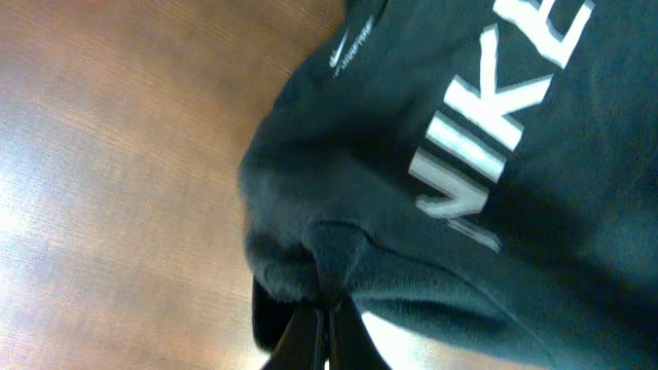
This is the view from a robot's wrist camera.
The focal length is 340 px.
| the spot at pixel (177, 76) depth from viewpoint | 0.208 m |
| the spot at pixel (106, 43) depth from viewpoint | 0.195 m |
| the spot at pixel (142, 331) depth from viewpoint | 0.242 m |
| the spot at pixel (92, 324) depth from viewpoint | 0.231 m |
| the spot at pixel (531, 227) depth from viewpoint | 0.295 m |
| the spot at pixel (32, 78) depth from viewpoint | 0.190 m |
